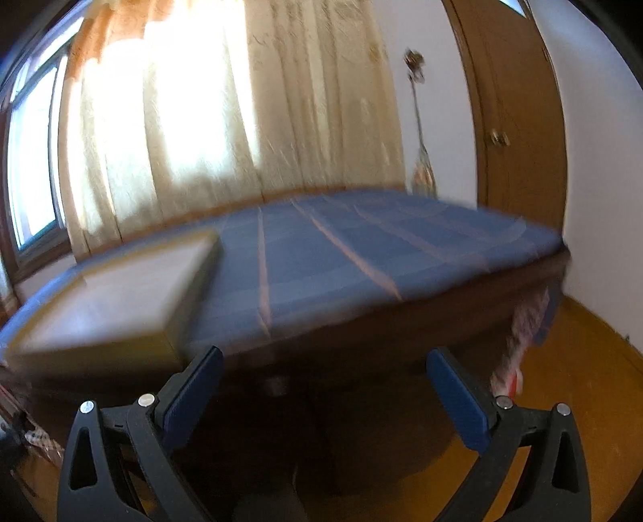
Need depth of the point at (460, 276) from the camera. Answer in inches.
It's roughly 6.6 in from the lens.
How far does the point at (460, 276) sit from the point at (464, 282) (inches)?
Around 0.3 in, point to point.
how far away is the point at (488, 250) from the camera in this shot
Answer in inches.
7.8 in from the camera.
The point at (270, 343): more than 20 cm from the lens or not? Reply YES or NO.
NO
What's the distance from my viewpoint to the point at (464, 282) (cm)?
Looks like 16.9 cm.
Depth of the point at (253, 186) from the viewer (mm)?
The point at (253, 186) sits about 622 mm away.
